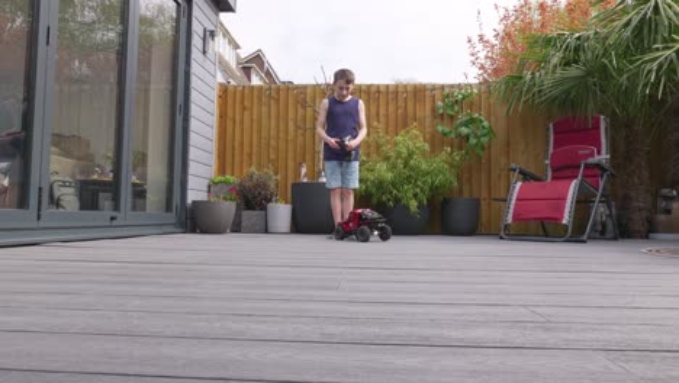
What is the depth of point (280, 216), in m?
5.145
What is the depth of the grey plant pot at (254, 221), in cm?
518.0
